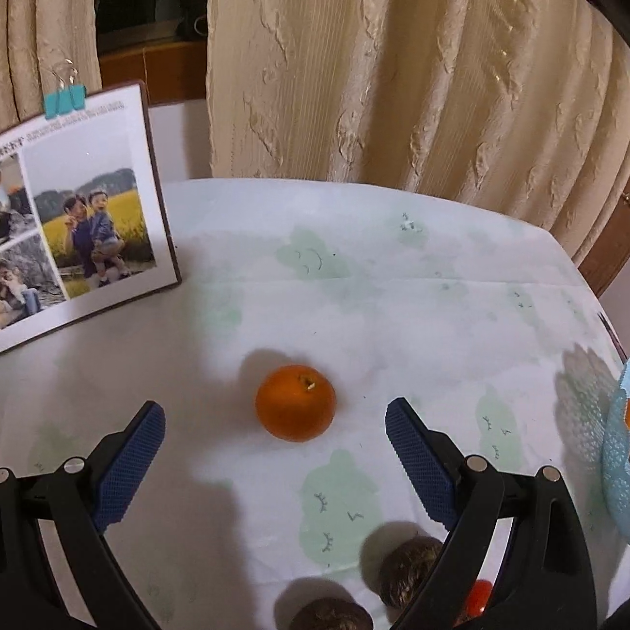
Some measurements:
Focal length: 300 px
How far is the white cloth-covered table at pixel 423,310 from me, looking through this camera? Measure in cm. Approx. 20.8 centimetres.
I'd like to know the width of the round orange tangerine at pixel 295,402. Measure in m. Approx. 0.038 metres.
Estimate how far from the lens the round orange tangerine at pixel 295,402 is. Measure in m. Approx. 0.130 metres.
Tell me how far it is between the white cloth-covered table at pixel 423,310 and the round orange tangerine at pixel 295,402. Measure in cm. Approx. 13.7 centimetres.
